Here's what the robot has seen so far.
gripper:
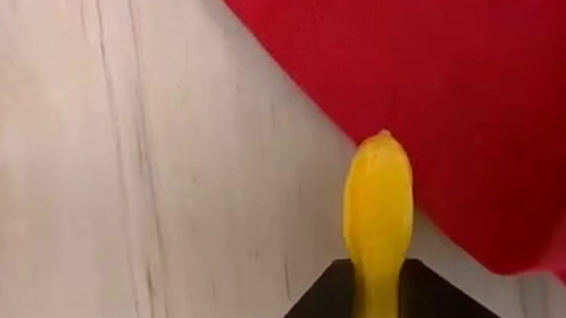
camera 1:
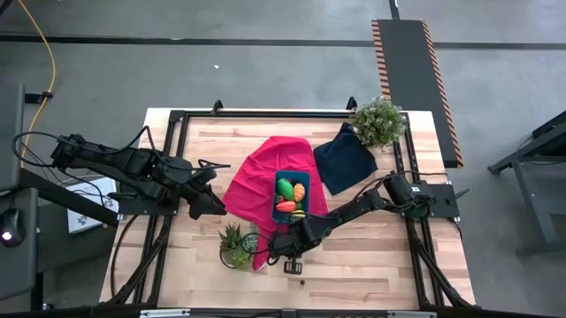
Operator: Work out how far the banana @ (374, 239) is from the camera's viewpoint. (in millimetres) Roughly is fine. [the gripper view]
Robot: 100
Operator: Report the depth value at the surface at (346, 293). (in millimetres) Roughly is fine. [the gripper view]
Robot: 85
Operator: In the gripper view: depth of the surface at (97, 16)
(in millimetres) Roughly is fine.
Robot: 117
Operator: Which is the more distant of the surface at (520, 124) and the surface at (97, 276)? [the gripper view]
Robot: surface at (97, 276)
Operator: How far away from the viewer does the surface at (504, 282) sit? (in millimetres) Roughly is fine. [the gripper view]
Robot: 104
